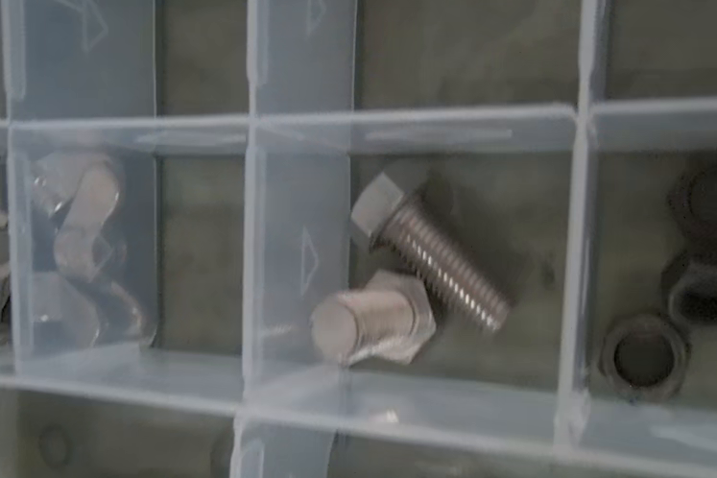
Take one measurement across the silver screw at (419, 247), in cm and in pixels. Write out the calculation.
True size ≈ 4.1 cm
Opposite edges: (373, 180), (463, 311)
Size in pixels = √((463 − 373)² + (311 − 180)²) = 159 px
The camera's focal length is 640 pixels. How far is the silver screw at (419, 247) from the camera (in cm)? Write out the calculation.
Distance = focal length × true size ÷ size in pixels = 640 × 4.1 ÷ 159 = 16.5 cm
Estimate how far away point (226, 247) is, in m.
0.218
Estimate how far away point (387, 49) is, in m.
0.193
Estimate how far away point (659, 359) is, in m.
0.165
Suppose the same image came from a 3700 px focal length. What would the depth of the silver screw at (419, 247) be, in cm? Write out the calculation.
Distance = focal length × true size ÷ size in pixels = 3700 × 4.1 ÷ 159 = 95.4 cm
